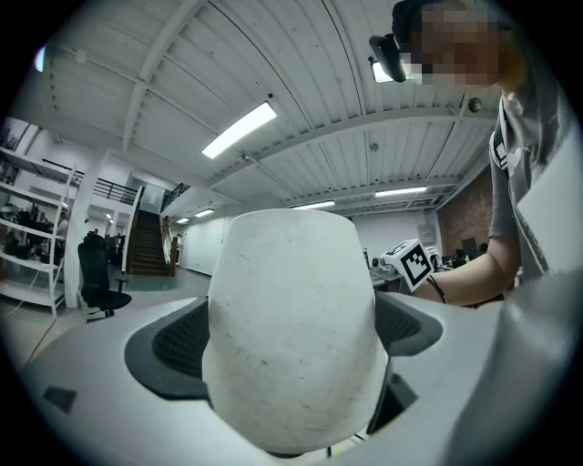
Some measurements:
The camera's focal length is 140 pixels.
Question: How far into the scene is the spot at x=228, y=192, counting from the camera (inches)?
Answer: The depth is 141.6 inches.

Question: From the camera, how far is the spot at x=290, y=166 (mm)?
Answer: 2643 millimetres, roughly.

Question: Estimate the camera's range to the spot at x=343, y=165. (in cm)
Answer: It's roughly 252.2 centimetres from the lens.

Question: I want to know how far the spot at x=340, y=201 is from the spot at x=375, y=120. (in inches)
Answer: About 118.8 inches, straight-line.

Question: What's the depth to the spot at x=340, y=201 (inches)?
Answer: It's about 167.8 inches away.

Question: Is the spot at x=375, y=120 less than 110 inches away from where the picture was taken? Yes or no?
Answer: yes

